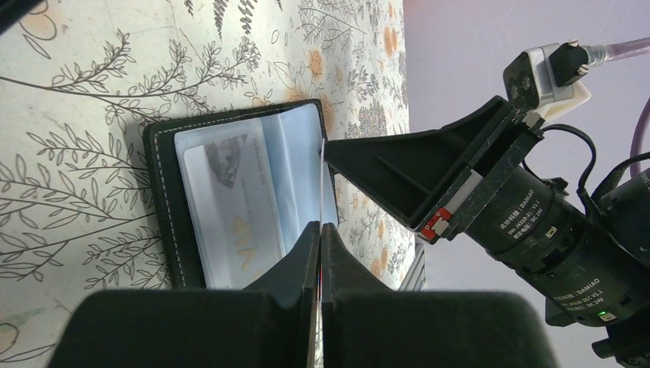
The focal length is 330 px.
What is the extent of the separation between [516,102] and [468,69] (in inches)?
14.04

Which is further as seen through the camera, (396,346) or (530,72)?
(530,72)

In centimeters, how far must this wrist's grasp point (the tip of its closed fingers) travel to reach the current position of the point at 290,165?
6.1

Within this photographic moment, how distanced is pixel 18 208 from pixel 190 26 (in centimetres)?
9.7

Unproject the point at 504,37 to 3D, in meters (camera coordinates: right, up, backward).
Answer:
(0.289, 0.243, -0.529)

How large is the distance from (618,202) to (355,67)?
236 mm

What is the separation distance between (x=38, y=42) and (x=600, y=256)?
0.902 ft

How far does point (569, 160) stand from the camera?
1.687 feet

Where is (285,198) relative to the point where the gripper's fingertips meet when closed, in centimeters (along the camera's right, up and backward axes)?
(-2.2, 1.2, -4.3)

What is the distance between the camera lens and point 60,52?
99mm

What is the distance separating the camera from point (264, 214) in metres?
0.175

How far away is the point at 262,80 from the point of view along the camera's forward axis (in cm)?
19.0

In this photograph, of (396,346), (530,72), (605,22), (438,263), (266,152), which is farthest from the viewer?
(438,263)

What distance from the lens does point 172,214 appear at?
0.404 ft

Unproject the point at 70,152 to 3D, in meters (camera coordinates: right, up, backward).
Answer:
(-0.079, 0.011, -0.101)

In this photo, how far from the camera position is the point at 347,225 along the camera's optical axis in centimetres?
30.3

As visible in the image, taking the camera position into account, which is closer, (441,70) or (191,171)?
(191,171)

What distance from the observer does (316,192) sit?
22.8 cm

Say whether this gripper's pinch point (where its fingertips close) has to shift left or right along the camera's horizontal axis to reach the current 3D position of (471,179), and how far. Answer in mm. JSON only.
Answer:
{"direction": "right", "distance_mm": 88}

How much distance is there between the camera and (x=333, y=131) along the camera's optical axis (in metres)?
0.278

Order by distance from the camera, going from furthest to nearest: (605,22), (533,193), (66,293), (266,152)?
1. (605,22)
2. (533,193)
3. (266,152)
4. (66,293)

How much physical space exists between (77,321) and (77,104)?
0.321 ft

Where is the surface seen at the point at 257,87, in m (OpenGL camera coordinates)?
(-0.039, 0.057, -0.186)

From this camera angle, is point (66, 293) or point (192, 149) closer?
point (66, 293)

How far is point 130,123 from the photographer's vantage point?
0.118 m

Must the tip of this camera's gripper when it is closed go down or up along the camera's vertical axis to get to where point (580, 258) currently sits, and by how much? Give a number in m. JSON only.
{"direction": "down", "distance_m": 0.023}

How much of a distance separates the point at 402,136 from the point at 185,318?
8.07 inches
